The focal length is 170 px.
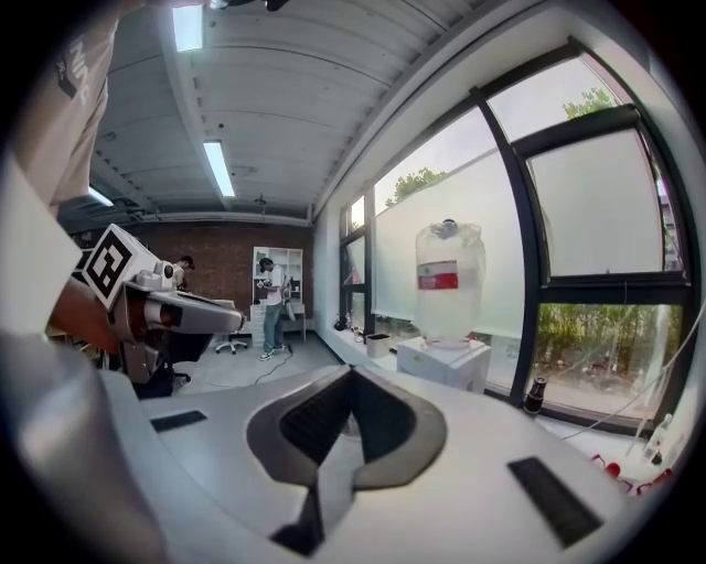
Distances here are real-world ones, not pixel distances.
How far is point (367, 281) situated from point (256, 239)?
276.4 centimetres

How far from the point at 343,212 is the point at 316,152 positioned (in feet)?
4.00

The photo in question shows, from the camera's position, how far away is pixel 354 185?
2.32 meters

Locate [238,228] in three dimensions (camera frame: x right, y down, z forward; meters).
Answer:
(-2.564, -1.207, 3.150)

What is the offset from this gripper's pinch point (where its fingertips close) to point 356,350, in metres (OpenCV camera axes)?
(0.025, 0.708, 1.689)

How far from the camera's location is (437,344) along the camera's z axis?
591 millimetres

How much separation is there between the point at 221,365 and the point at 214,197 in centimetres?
314.7

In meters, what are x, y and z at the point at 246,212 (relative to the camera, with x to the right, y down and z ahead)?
(-2.509, -1.647, 3.288)

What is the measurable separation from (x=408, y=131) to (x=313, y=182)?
6.194 feet

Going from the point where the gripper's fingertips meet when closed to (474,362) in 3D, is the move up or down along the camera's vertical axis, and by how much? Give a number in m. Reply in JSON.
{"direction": "down", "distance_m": 0.230}

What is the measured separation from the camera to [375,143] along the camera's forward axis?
58.03 inches

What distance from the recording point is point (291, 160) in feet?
6.61

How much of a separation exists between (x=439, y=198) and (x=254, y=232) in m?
3.60

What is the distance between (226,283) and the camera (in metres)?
3.04

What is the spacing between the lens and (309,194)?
9.952ft

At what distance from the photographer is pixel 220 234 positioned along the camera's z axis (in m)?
2.99

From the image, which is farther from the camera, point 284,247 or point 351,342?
point 284,247

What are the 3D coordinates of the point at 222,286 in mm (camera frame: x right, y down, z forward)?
(-2821, 80, 2998)

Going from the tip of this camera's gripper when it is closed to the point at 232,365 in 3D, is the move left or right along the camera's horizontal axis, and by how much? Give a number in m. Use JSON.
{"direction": "left", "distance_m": 1.695}

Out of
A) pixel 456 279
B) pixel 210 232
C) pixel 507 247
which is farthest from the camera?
pixel 210 232

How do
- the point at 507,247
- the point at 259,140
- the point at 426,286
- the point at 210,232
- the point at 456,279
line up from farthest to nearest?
1. the point at 210,232
2. the point at 259,140
3. the point at 507,247
4. the point at 426,286
5. the point at 456,279

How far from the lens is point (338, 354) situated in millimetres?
2333

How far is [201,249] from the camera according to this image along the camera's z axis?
2.82 meters

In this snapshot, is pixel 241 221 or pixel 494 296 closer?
pixel 494 296

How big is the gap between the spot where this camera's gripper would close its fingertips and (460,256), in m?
0.57

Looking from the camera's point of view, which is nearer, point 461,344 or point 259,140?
point 461,344

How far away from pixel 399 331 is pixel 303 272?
2.62m
